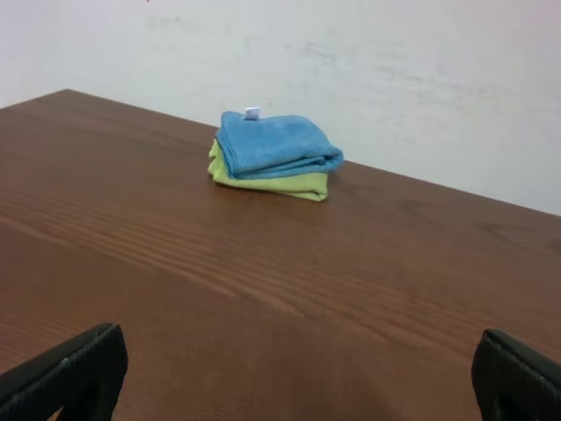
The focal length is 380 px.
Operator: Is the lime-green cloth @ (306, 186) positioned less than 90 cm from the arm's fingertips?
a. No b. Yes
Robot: b. Yes
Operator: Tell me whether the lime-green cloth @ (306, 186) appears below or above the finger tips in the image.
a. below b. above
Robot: b. above
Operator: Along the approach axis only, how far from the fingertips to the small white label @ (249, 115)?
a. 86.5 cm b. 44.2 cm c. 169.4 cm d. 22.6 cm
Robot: b. 44.2 cm
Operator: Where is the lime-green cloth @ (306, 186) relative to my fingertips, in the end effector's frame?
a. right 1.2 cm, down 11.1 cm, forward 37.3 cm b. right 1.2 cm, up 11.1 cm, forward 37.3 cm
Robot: a. right 1.2 cm, down 11.1 cm, forward 37.3 cm
